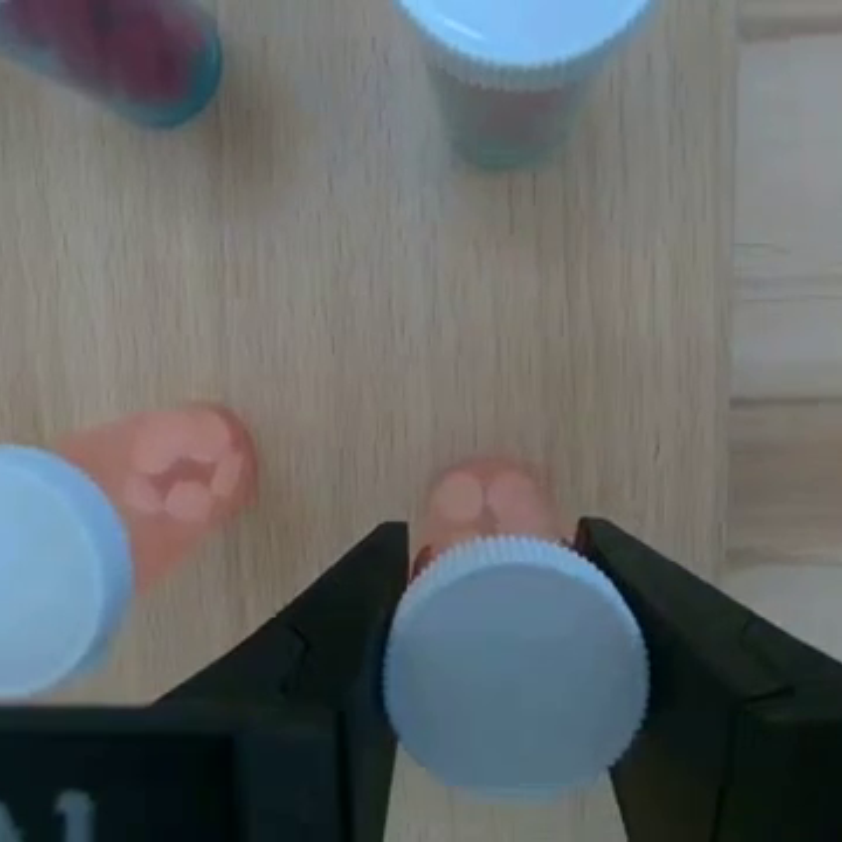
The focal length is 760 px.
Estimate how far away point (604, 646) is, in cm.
7.4
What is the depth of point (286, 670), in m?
0.06
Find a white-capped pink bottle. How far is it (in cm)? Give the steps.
Location: (513, 663)
Edges: (400, 601), (646, 668)
Span in the image = √((646 − 400)² + (668 − 601)²) = 255 px
True span ≈ 2.5 cm
Distance from the camera = focal length × true span ÷ span in the image = 760 × 2.5 ÷ 255 = 7.5 cm
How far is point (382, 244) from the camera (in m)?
0.13
